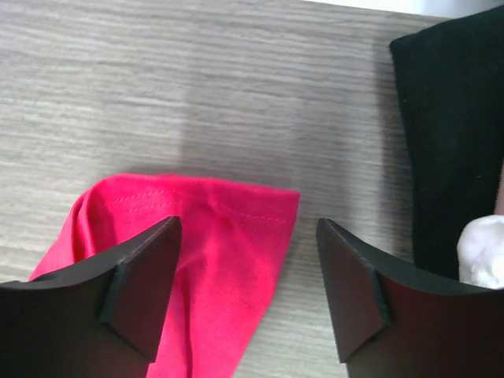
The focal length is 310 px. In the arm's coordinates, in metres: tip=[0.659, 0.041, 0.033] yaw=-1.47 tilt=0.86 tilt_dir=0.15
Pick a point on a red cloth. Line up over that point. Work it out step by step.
Red cloth: pixel (237, 224)
Spot straight below the gripper: (247, 225)
Offset right in the image ~ -0.005 m
Offset up in the image ~ 0.001 m
Image right, in the arm's axes = (cos(yaw), sin(yaw)) = (cos(-1.47), sin(-1.47)) = (0.101, -0.995)
Image up, in the arm's axes = (-sin(yaw), cos(yaw)) = (0.995, 0.101)
Move = offset right * image right + offset up * image up = -0.005 * (0.101, -0.995) + 0.001 * (0.995, 0.101) = (0.000, 0.005) m
Goal = tip + move = (0.659, 0.041) + (0.000, 0.005) = (0.659, 0.046) m
Distance to move = sqrt(0.000**2 + 0.005**2) = 0.005 m
Already lined up (within 0.02 m)? 0.005 < 0.02, so yes
